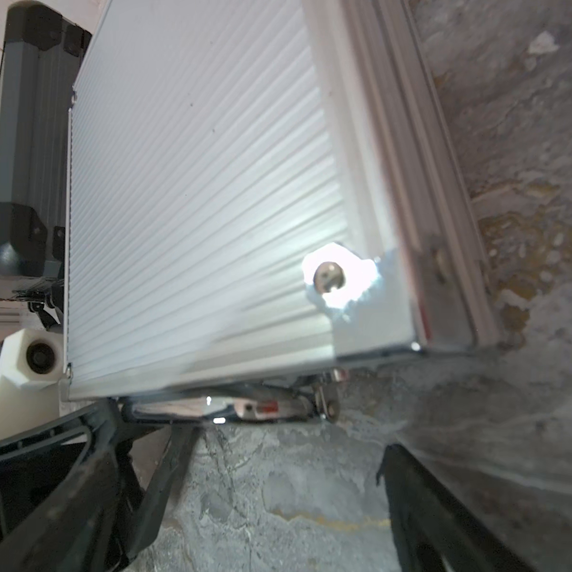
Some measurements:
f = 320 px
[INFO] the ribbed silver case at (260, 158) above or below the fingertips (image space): Above.
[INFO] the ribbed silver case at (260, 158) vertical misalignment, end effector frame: 7.8 cm up.
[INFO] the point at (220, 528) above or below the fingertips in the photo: Below.
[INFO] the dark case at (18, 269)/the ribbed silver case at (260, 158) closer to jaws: The ribbed silver case.
